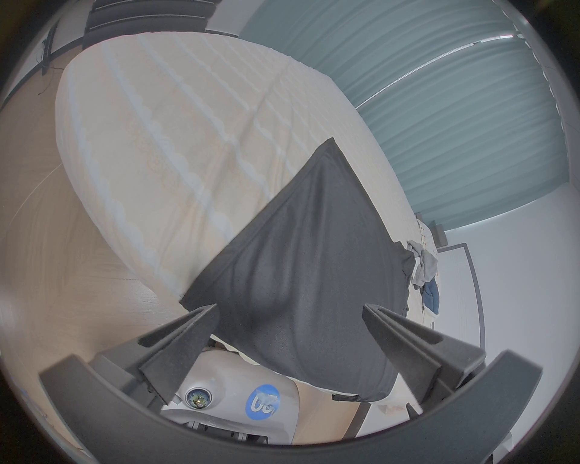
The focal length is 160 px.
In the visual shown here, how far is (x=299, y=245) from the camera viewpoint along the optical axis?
19.6 cm

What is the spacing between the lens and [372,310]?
0.268 feet

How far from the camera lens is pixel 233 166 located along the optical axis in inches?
6.68

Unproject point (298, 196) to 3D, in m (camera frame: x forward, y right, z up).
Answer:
(0.218, 0.013, 0.051)

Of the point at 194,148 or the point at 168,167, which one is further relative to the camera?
the point at 194,148

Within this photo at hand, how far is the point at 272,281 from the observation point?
15.9 cm

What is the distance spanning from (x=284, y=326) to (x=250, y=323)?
40 mm

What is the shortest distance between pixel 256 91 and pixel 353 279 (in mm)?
402

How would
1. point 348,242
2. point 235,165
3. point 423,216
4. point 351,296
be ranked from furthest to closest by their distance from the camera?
point 423,216 > point 348,242 > point 351,296 > point 235,165

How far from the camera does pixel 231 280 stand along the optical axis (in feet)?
0.441

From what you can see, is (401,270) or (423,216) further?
(423,216)

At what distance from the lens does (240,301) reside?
5.33 inches

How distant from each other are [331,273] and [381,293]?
0.697 ft

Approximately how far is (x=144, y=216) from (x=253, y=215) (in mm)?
108

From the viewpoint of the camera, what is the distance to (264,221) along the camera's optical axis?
0.562ft

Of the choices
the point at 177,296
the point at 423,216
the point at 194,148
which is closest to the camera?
the point at 177,296

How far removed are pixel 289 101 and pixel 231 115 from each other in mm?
206

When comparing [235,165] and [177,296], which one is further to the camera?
[235,165]

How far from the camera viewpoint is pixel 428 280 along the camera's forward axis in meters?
0.545

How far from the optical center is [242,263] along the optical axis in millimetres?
145

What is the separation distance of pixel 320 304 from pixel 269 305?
0.079 metres

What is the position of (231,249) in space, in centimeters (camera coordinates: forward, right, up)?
(14.2, -5.4, -1.7)

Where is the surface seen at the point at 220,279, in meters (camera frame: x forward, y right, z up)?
(0.129, -0.061, -0.042)
